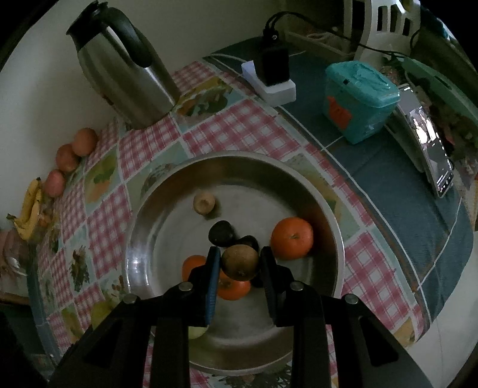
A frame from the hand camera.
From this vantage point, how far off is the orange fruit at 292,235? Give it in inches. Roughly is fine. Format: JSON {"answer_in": 6}
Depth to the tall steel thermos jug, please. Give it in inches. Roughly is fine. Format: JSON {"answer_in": 8}
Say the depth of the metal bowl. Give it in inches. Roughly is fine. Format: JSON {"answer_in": 8}
